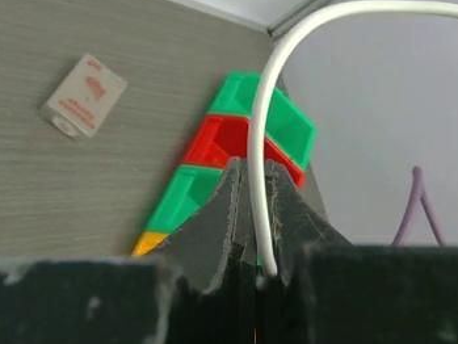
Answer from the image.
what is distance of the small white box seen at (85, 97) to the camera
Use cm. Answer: 65.8 centimetres
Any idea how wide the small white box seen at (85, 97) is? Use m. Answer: 0.068 metres
